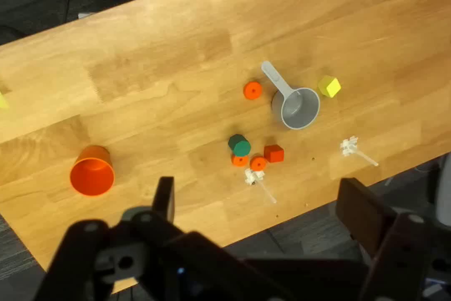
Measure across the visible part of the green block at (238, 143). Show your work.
True size ~ 4.9 cm
Endpoints: (233, 135), (245, 155)
Size in the image = sqrt((245 - 233)**2 + (155 - 135)**2) = 23 px
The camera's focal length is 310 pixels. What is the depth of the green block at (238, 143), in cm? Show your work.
Distance from the camera = focal length * true size / size in the image = 310 * 4.9 / 23 = 66.0 cm
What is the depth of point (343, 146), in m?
0.754
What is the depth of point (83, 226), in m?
0.106
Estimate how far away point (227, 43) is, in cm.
58.5
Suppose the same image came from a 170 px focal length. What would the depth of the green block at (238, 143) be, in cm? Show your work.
Distance from the camera = focal length * true size / size in the image = 170 * 4.9 / 23 = 36.2 cm
